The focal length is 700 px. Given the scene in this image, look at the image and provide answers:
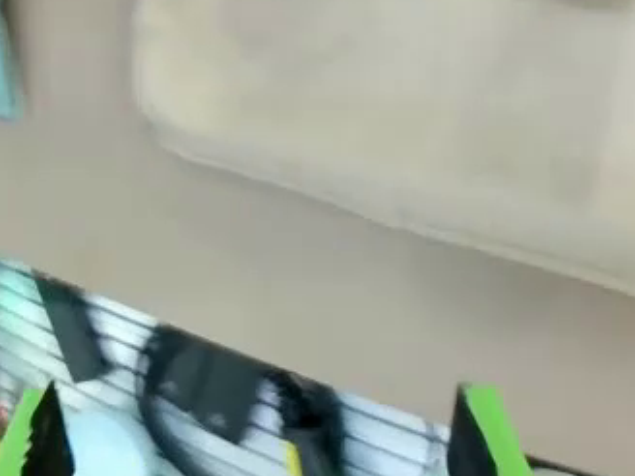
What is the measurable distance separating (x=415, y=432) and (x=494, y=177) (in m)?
0.319

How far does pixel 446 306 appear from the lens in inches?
17.07

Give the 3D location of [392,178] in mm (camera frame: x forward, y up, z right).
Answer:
(404, 34, 43)

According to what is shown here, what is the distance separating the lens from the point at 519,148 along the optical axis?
37.8cm

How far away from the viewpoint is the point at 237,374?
26.48 inches

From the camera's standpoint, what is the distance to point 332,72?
1.366 feet

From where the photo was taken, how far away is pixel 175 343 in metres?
0.697

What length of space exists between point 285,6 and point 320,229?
14.5 centimetres

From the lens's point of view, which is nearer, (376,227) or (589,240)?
(589,240)

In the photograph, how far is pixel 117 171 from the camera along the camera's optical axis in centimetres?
51.6

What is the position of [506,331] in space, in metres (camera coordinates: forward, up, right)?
(0.421, -0.058, 0.116)

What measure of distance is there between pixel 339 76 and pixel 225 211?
5.14 inches

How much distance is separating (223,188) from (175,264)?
74 mm

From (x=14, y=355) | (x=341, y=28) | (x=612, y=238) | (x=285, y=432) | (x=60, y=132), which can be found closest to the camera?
(x=612, y=238)

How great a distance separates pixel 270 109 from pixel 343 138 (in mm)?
52

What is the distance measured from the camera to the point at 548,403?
418mm

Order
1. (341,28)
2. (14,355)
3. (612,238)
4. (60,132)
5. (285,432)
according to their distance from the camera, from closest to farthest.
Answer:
1. (612,238)
2. (341,28)
3. (60,132)
4. (285,432)
5. (14,355)

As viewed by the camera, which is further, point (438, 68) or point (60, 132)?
point (60, 132)

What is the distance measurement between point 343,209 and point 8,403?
63.8 centimetres

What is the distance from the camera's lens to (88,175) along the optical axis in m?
0.529

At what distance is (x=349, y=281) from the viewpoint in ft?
1.504

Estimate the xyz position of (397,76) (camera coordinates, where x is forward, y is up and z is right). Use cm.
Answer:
(40.2, 9.4, 4.8)
